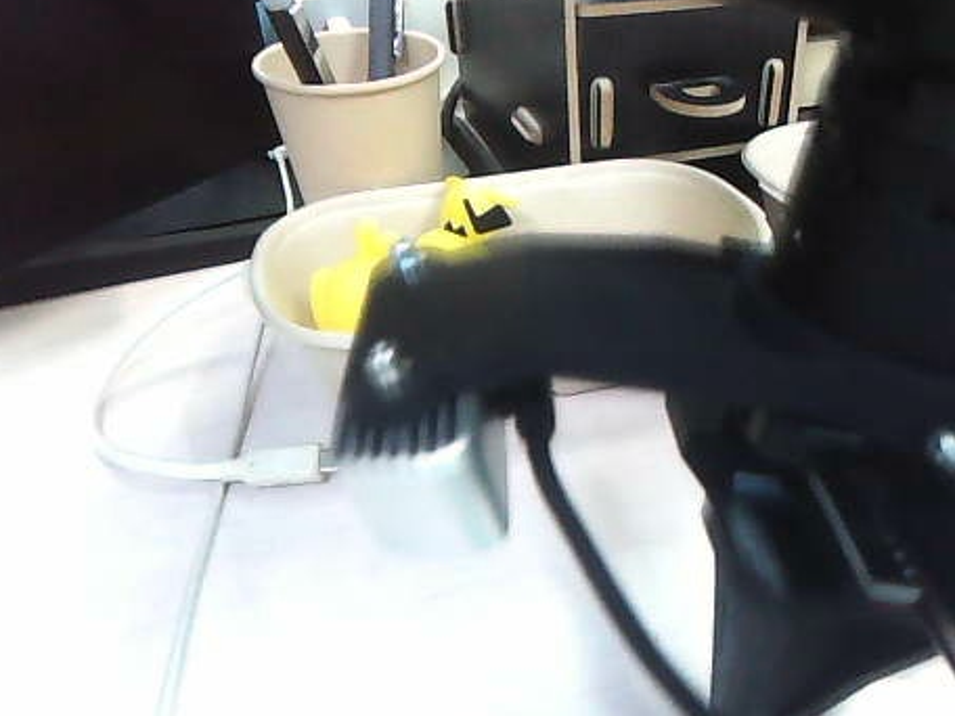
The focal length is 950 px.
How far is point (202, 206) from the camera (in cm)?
45.7
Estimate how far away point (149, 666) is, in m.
0.256
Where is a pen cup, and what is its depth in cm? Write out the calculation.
Location: (359, 135)
Edges: (276, 124), (439, 96)
Size in the image = sqrt((439 - 276)^2 + (124 - 96)^2) = 165 px
True size ≈ 6.3 cm
Depth = focal length * true size / size in the image = 950 * 6.3 / 165 = 36.3 cm
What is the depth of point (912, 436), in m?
0.155
